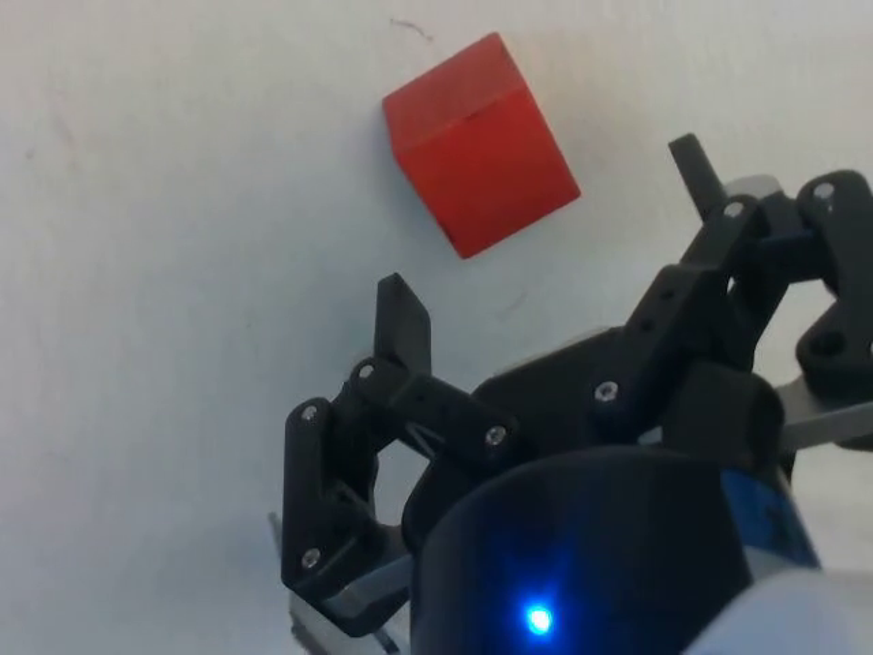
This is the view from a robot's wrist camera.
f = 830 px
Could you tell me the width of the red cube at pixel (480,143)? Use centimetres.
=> 5 cm
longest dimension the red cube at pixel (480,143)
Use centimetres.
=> 7 cm
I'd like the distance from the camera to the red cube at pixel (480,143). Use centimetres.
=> 27 cm
